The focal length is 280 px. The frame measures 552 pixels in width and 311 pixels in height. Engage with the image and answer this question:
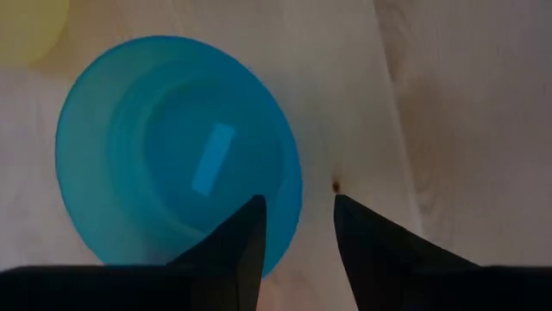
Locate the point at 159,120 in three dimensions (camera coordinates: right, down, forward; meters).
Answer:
(-0.066, -0.021, 0.156)

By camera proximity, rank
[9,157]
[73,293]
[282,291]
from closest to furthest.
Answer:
1. [73,293]
2. [282,291]
3. [9,157]

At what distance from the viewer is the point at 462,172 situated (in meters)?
0.14

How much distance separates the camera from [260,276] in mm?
86

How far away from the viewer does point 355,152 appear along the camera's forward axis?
0.478 feet

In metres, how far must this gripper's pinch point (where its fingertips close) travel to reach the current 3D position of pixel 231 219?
0.04

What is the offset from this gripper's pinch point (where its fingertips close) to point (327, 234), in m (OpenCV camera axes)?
(0.018, 0.024, 0.047)

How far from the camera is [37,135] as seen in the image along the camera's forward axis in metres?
0.19

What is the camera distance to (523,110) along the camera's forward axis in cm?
12.6

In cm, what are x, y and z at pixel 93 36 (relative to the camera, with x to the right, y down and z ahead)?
(-11.1, -7.4, 16.7)

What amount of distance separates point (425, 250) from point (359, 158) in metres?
0.09

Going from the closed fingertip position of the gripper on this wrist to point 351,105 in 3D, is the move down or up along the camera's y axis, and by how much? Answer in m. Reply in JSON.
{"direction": "up", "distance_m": 0.046}

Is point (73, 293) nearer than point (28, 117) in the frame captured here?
Yes

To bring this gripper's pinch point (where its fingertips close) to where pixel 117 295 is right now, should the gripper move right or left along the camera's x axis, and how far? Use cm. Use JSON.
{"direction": "left", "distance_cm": 3.1}

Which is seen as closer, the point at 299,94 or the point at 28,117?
the point at 299,94

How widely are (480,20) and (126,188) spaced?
0.20m

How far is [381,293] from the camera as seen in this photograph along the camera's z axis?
7.0cm

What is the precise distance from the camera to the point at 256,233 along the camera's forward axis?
0.08m

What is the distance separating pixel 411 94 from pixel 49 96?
22.0cm

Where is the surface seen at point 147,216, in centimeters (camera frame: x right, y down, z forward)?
(-7.5, 3.3, 15.9)

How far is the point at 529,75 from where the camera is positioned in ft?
0.41

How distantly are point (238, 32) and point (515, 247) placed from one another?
17.8cm

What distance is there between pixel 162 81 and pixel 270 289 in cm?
13.7

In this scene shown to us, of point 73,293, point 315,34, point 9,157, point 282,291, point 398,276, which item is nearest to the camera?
point 73,293

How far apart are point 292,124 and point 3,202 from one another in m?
0.23

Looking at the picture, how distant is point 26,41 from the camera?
6.85 inches

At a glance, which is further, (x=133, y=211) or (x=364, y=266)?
(x=133, y=211)
